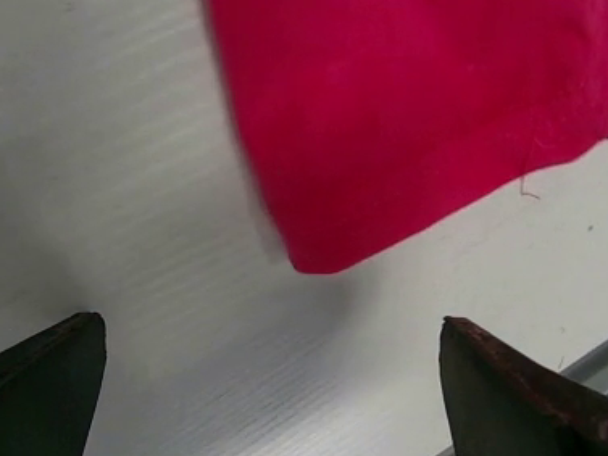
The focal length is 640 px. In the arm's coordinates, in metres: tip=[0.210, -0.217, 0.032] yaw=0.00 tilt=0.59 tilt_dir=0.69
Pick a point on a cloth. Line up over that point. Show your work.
Cloth: pixel (434, 31)
Going straight down, the gripper lands at: (234, 287)
Gap right in the image ≈ 0.050 m
Gap up in the image ≈ 0.062 m
Image right, in the arm's axes = (cos(yaw), sin(yaw)) = (cos(0.00), sin(0.00)) = (1.000, 0.000)
Image up, in the arm's axes = (-sin(yaw), cos(yaw)) = (0.000, 1.000)
Move = gap right × image right + gap up × image up = 0.050 × (1.000, 0.000) + 0.062 × (0.000, 1.000) = (0.050, 0.062) m
Goal = tip + move = (0.210, -0.217) + (0.050, 0.062) = (0.260, -0.155) m
Distance to move = √(0.050² + 0.062²) = 0.080 m
Lined up to begin with (within 0.02 m)? 0.080 ≥ 0.02, so no
